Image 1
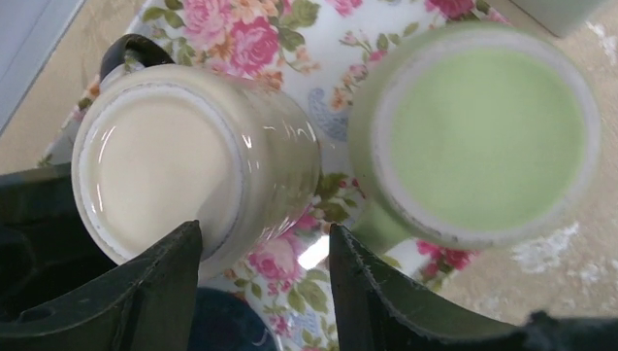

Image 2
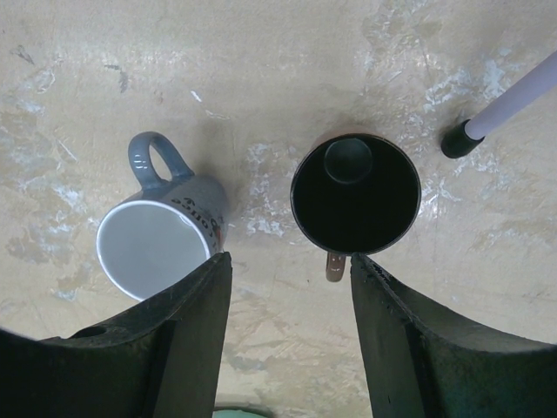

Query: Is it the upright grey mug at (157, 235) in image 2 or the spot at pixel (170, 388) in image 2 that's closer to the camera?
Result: The spot at pixel (170, 388) in image 2
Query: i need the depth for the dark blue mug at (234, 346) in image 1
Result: 8.5 in
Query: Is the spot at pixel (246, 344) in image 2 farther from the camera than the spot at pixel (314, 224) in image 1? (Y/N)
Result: Y
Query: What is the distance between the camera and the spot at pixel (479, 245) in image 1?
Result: 4.6 in
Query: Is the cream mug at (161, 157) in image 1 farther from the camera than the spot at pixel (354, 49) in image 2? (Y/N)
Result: N
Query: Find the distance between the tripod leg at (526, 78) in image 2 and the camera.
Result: 7.3 in
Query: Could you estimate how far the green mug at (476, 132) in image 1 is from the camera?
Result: 4.4 in
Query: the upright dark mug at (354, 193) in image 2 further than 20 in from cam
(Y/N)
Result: N
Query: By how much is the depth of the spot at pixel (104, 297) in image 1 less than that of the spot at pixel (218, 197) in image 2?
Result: 7.2 in
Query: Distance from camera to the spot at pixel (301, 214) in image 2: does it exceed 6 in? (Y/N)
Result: Y
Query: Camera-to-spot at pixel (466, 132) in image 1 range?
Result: 4.4 in
